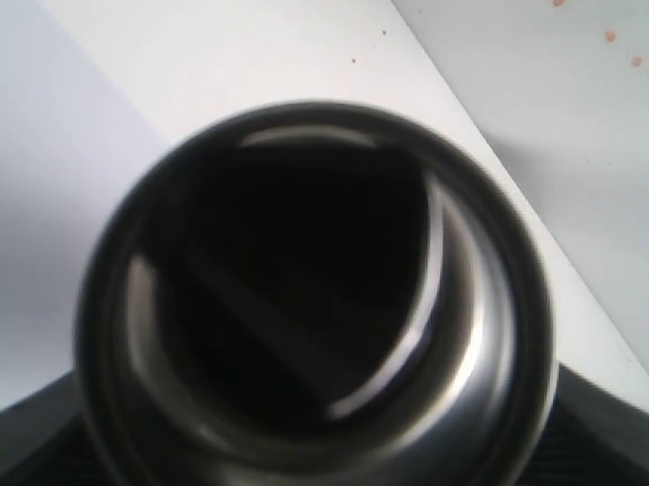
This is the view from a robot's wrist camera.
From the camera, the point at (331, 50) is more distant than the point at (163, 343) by 26.4 centimetres.
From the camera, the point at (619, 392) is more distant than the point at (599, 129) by 9.5 centimetres.
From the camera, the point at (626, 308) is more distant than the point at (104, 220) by 30.5 centimetres.
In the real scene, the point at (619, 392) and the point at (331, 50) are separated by 39.5 centimetres, point to point.
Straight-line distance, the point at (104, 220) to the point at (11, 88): 5.8 centimetres.
